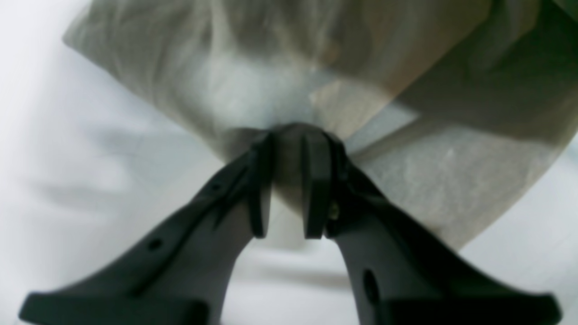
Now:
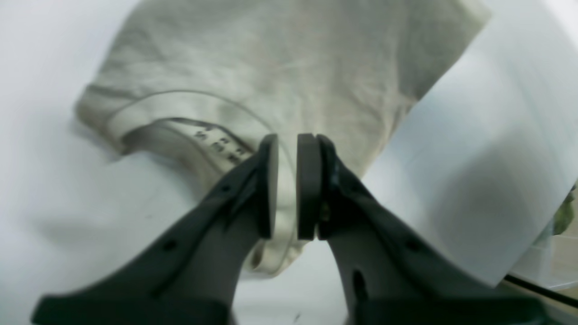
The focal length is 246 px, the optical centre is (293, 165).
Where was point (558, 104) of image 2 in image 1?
out of view
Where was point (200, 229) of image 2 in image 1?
on the gripper
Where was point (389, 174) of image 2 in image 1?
[556, 209]
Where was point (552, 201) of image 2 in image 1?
out of view
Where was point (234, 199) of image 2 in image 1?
on the gripper
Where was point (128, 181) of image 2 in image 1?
hidden
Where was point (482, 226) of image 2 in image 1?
out of view
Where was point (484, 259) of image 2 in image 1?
out of view
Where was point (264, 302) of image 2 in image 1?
out of view
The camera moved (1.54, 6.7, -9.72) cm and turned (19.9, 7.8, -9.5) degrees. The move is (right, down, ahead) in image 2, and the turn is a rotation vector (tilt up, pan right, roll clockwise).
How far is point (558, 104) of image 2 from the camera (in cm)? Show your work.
Match in image 1: out of view, so can't triangulate
Depth by eye ≈ 22.0 cm
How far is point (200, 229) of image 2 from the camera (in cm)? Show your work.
Match in image 1: it moves with the camera, so can't triangulate
Depth by eye ≈ 6.5 cm
